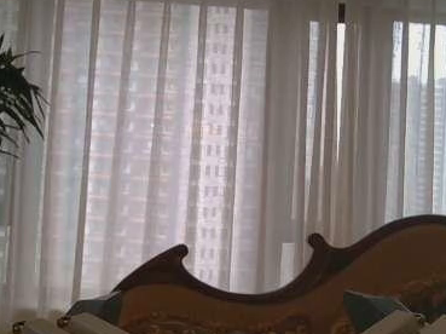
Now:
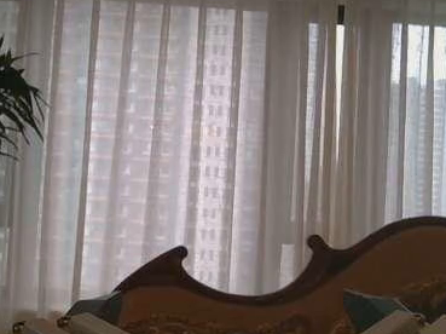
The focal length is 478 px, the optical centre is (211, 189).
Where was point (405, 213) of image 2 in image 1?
[406, 212]
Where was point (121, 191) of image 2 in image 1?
[121, 190]
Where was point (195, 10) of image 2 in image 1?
[195, 8]
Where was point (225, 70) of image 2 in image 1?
[225, 69]
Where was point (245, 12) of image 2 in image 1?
[246, 11]
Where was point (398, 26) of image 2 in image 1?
[399, 24]
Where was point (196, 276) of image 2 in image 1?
[197, 275]
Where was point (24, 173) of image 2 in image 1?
[25, 172]
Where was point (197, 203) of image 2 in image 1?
[198, 202]
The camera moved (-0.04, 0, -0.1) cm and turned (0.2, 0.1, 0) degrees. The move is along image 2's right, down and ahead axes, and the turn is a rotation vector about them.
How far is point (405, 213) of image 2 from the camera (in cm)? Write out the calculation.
In image 1: (406, 212)
Lens distortion: small
Corrected for the turn = (406, 212) rotated by (-0.2, -0.1, 0) degrees = (405, 214)
Shift in y = 214 - 213 = 1 px, too small to triangulate
Depth ≈ 258.1 cm
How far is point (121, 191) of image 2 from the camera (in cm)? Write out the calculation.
In image 1: (121, 190)
Lens distortion: small
Corrected for the turn = (121, 190) rotated by (-0.2, -0.1, 0) degrees = (120, 192)
Shift in x = 120 - 121 = -1 px, too small to triangulate
Depth ≈ 253.0 cm
